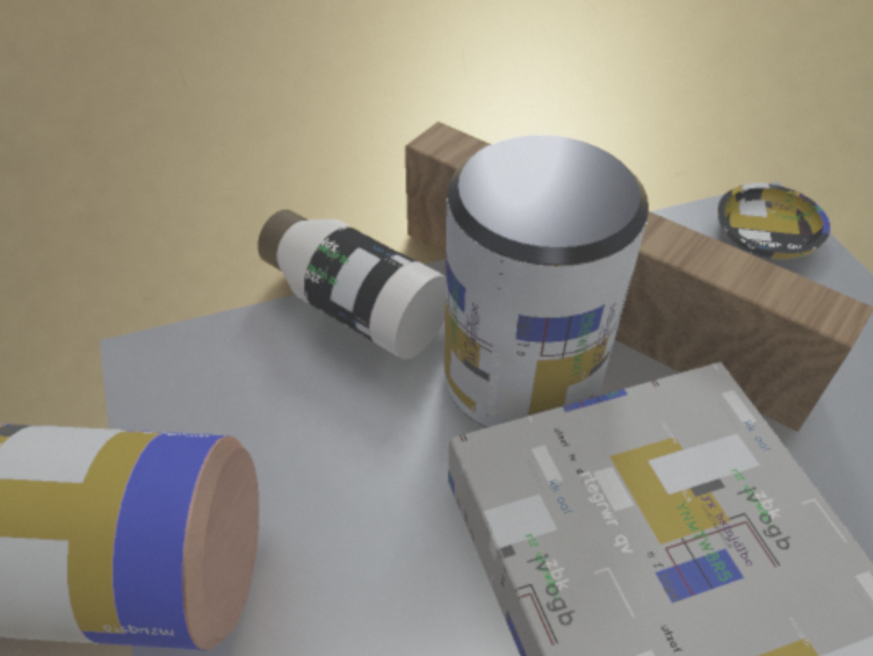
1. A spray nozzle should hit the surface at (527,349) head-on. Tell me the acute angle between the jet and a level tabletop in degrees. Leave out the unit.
0
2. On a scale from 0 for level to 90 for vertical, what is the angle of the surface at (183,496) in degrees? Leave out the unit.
7
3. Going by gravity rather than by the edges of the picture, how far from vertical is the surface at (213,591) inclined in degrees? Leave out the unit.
0
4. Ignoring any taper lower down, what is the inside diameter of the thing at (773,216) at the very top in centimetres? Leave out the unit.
5
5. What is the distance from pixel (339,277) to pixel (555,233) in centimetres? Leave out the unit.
12
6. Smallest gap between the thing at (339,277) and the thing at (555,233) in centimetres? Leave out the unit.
1
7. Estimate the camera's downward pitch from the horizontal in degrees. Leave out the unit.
47
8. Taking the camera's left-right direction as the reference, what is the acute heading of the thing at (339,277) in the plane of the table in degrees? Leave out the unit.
37
